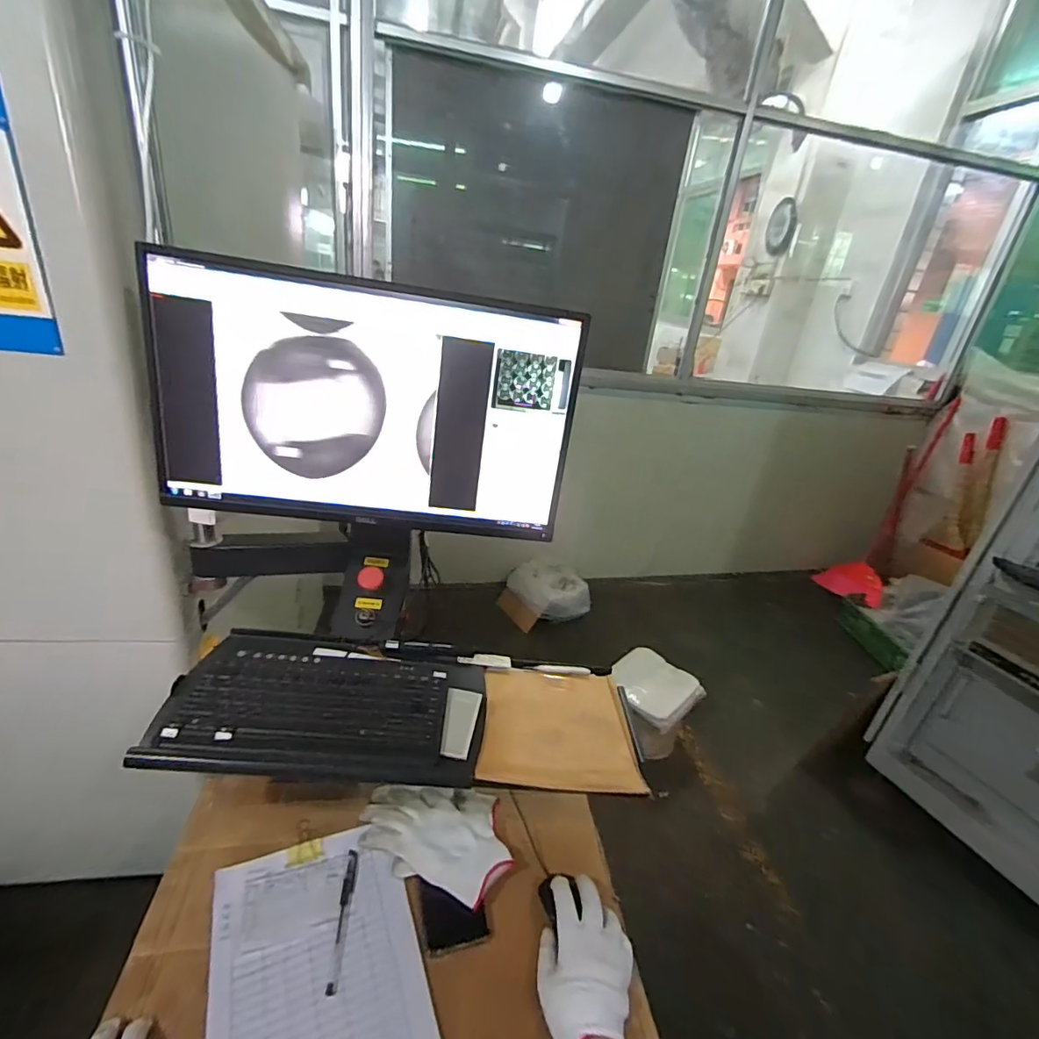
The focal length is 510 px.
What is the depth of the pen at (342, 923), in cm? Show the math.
Edge pixels: (354, 850), (330, 997)
True size across the line of sight: about 17.8 cm
Size in the image = sqrt((354 - 330)^2 + (997 - 850)^2) = 149 px
Depth = focal length * true size / size in the image = 510 * 17.8 / 149 = 60.9 cm
